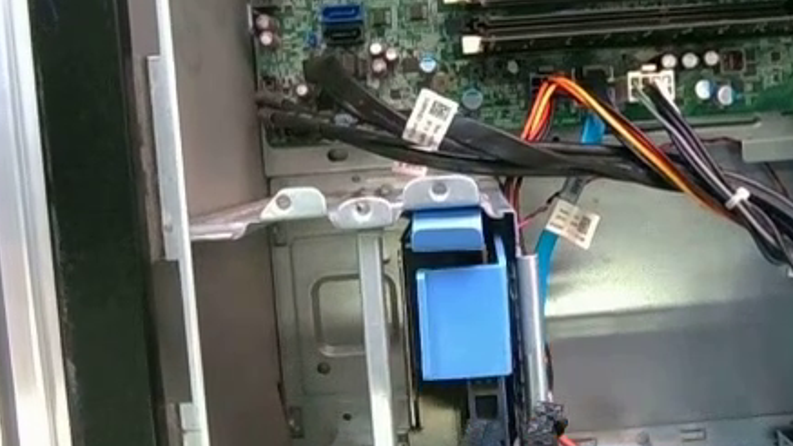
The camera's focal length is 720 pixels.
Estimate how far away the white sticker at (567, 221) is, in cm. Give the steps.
Actual size ≈ 1.8 cm
Edge pixels: (550, 214), (593, 233)
Apparent size = √((593 − 550)² + (233 − 214)²) = 47 px
Depth = focal length × actual size ÷ apparent size = 720 × 1.8 ÷ 47 = 27.6 cm
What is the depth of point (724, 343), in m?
0.330
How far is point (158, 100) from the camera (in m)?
0.154
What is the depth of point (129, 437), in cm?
15.1
